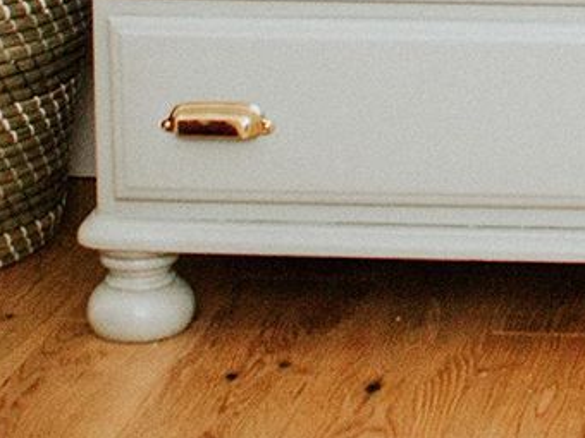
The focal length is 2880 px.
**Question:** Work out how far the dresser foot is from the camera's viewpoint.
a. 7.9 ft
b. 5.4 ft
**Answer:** a

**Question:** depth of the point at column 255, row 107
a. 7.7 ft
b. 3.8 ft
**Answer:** a

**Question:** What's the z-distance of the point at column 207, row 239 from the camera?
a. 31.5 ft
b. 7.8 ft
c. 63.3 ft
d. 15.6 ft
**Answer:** b

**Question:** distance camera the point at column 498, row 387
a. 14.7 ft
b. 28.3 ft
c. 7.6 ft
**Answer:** c

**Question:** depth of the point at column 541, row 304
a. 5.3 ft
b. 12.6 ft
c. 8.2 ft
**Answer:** c

